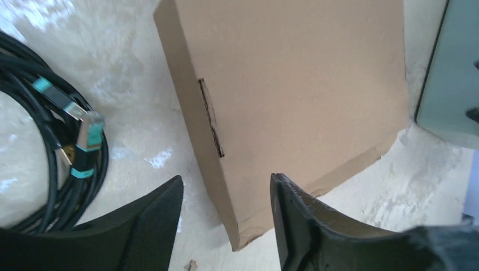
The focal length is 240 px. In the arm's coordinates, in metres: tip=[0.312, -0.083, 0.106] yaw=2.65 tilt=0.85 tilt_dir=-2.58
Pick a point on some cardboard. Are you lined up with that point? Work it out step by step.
Cardboard: at (286, 67)
Spot straight below the gripper: (183, 151)
Error right in the picture ≈ 0.069 m
Error up in the picture ≈ 0.075 m
Picture right, in the arm's axes = (cos(yaw), sin(yaw)) = (cos(2.65), sin(2.65)) = (-0.882, 0.472)
Picture up, in the arm's axes = (-sin(yaw), cos(yaw)) = (-0.472, -0.882)
Move = error right × picture right + error up × picture up = 0.069 × (-0.882, 0.472) + 0.075 × (-0.472, -0.882) = (-0.096, -0.034) m
New position = tip + move = (0.312, -0.083) + (-0.096, -0.034) = (0.216, -0.117) m
Length of the move = √((-0.096)² + (-0.034)²) = 0.102 m
Lined up (within 0.02 m)? 0.102 ≥ 0.02, so no
